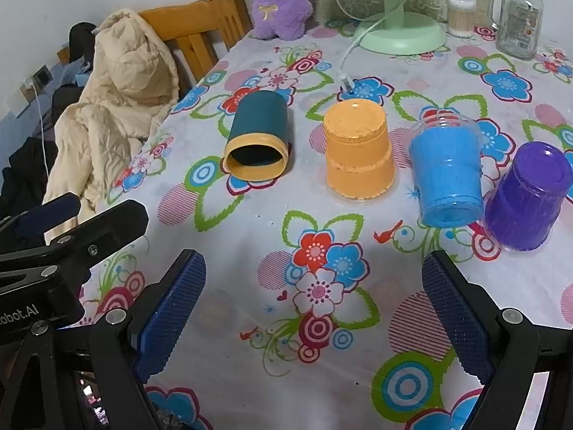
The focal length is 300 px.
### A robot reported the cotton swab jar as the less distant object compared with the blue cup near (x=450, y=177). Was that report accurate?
no

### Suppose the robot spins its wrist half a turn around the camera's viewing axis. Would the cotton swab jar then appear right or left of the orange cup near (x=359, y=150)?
left

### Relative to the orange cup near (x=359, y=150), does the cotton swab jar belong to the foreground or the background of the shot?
the background

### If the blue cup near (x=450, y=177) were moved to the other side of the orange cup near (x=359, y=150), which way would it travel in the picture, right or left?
left

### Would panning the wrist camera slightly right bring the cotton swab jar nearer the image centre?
yes

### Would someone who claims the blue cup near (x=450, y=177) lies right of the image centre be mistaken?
no

